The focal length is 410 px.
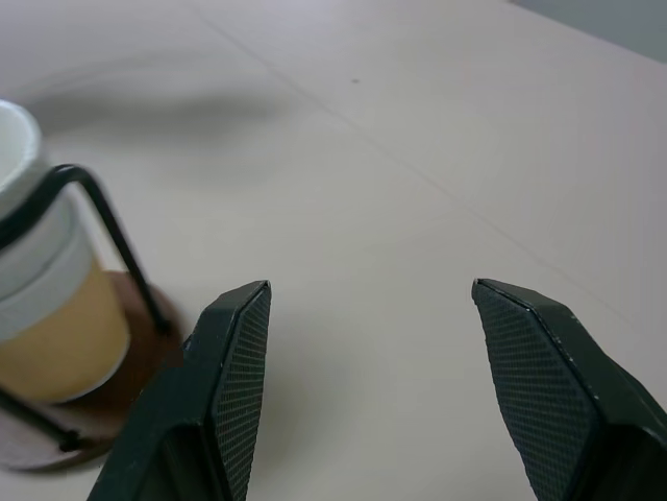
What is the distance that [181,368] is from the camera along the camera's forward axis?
6.5 cm

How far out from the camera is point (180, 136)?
1.114 feet

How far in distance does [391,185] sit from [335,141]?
0.222 feet

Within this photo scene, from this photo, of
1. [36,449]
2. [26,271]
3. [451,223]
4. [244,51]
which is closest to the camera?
[26,271]

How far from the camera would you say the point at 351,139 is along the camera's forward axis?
1.170ft

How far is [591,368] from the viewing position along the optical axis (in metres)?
0.06

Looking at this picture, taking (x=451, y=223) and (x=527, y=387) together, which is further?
(x=451, y=223)

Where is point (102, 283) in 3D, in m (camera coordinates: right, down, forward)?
(-0.096, 0.013, 0.174)

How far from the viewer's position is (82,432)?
0.599 feet

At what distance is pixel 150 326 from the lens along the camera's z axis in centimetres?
21.5

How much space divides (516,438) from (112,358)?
0.18 m

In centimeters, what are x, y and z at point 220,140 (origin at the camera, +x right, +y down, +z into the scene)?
(-8.9, -9.2, 34.0)

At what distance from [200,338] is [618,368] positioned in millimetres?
67

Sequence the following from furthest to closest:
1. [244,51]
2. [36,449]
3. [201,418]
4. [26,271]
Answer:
1. [244,51]
2. [36,449]
3. [26,271]
4. [201,418]

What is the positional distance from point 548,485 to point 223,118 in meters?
0.35

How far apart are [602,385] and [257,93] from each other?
38.7cm

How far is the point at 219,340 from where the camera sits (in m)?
0.07

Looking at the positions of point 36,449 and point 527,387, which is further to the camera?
point 36,449

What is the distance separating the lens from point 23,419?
154 millimetres

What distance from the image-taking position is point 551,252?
0.945ft

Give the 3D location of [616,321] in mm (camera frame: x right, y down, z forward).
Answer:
(178, 43, 252)

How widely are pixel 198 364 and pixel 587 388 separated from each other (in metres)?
0.06

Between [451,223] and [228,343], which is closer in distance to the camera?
[228,343]
